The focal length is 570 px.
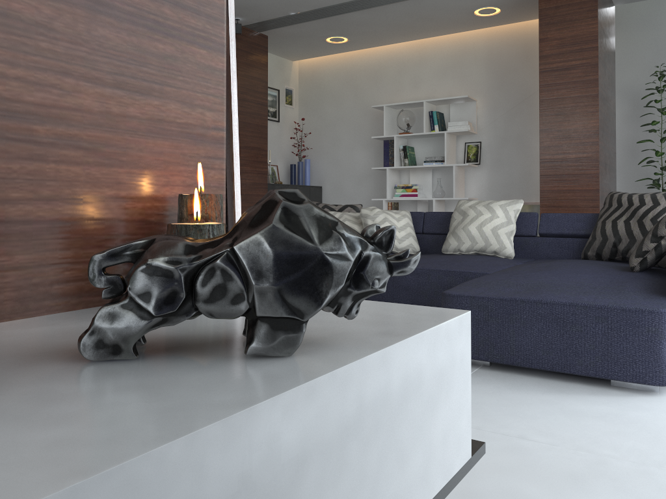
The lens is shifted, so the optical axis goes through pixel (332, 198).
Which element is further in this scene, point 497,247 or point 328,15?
point 328,15

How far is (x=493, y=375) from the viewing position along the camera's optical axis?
2.17 m

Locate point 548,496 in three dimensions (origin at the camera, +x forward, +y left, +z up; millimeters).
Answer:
(1267, -475, -657)

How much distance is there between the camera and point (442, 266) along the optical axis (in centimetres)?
331

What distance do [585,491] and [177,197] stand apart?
3.66 feet

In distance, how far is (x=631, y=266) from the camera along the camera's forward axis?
276 centimetres

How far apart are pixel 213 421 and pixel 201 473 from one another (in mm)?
30

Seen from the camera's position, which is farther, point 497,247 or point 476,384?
point 497,247

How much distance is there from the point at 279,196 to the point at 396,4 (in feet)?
17.2

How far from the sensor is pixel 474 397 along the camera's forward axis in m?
1.93

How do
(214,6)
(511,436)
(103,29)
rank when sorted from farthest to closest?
(511,436), (214,6), (103,29)

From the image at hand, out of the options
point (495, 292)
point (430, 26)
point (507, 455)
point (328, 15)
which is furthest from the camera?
point (430, 26)

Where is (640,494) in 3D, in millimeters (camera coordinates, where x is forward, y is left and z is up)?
(1276, -682, -658)

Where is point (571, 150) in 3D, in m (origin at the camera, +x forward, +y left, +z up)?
(4.64, -1.93, 0.39)

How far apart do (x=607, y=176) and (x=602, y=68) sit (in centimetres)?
91

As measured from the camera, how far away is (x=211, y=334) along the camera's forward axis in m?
0.60

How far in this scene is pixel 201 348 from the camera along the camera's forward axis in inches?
21.2

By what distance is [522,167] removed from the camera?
599cm

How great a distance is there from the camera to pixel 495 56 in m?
6.17

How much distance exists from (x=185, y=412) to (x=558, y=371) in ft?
6.63

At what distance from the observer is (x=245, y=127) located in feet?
19.9

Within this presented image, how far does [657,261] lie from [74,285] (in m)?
2.78
